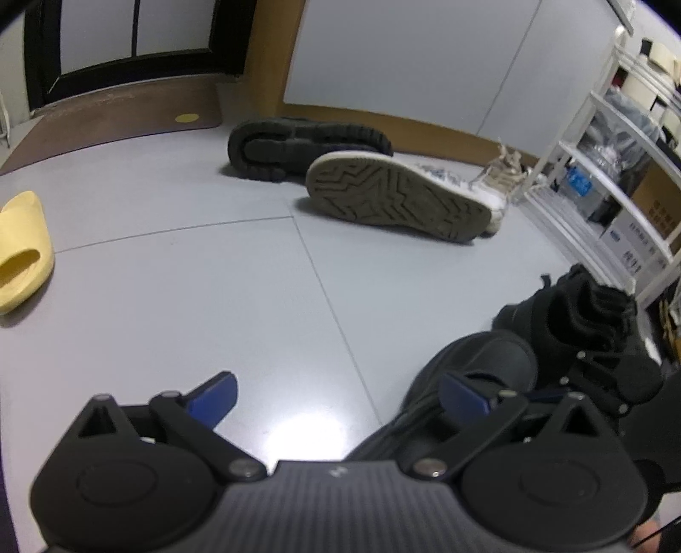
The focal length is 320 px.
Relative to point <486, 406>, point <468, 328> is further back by 11.5 inches.
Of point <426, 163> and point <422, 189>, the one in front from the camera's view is point <422, 189>.
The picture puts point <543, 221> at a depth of 25.3 inches.
